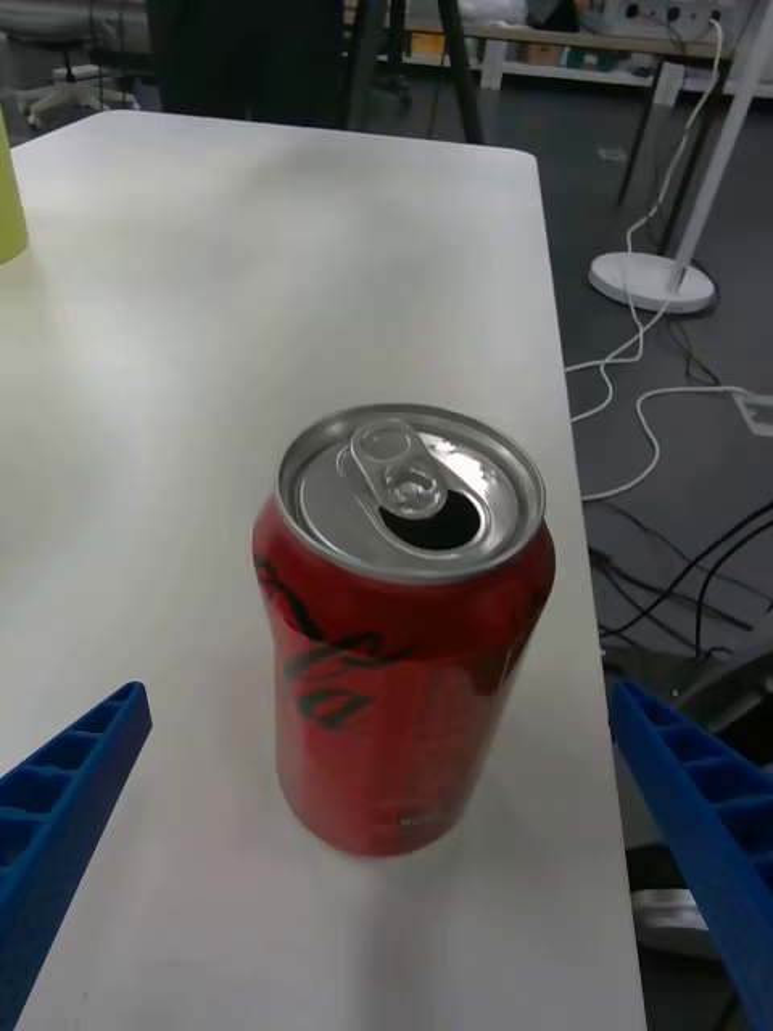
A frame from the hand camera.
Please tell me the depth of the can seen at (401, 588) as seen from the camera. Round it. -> 11 centimetres.
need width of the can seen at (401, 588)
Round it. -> 6 centimetres.
